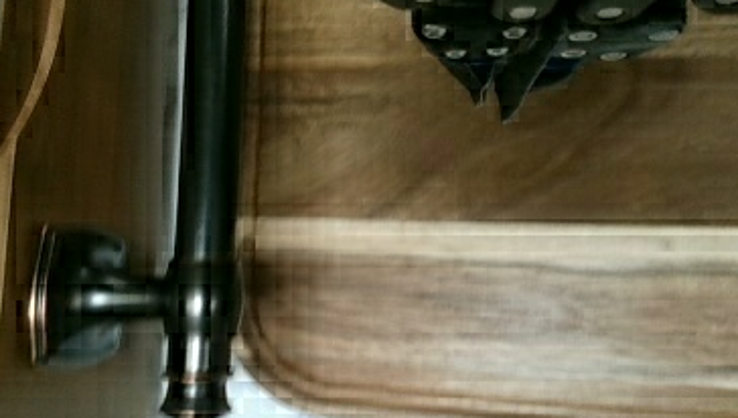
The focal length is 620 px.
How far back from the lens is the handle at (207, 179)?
Approx. 22.2 centimeters.
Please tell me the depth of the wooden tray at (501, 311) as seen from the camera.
Approx. 26.1 centimeters.
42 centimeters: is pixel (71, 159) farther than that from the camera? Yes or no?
No.
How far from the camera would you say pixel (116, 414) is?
Approx. 25.7 centimeters.
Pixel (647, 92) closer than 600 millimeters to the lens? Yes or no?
Yes.
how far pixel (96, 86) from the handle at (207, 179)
Approx. 6.5 centimeters.
